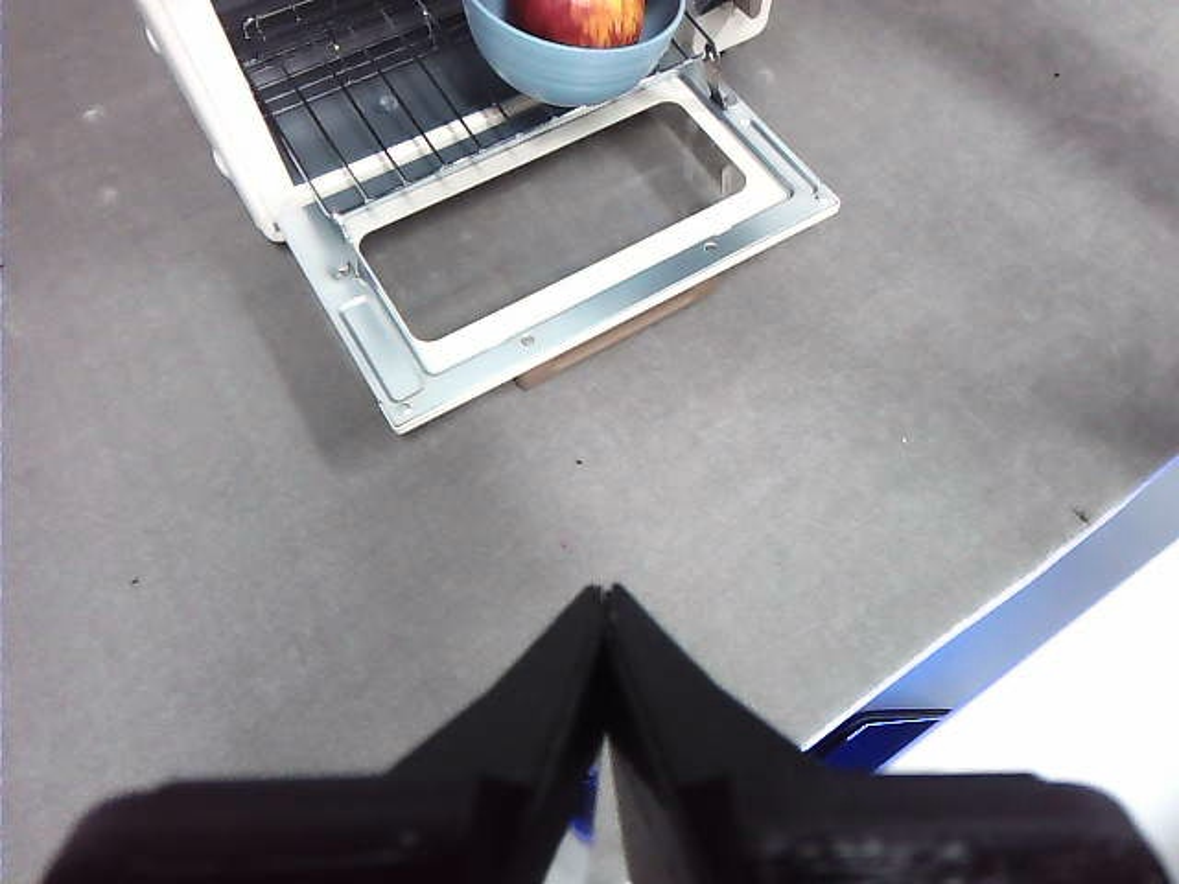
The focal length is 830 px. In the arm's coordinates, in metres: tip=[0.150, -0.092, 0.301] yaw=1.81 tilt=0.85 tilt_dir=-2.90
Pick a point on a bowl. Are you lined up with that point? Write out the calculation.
Bowl: at (555, 70)
Going straight down, the gripper lands at: (610, 818)
Offset right in the picture ≈ -0.026 m
Offset up in the picture ≈ 0.355 m
Picture right, in the arm's axes = (cos(yaw), sin(yaw)) = (cos(1.81), sin(1.81)) = (-0.237, 0.972)
Picture up, in the arm's axes = (-sin(yaw), cos(yaw)) = (-0.972, -0.237)
Move = offset right * picture right + offset up * picture up = -0.026 * (-0.237, 0.972) + 0.355 * (-0.972, -0.237) = (-0.339, -0.109) m
New position = tip + move = (0.150, -0.092) + (-0.339, -0.109) = (-0.189, -0.201) m
Length of the move = sqrt((-0.339)^2 + (-0.109)^2) = 0.356 m
Lined up (within 0.02 m)? 0.356 >= 0.02, so no
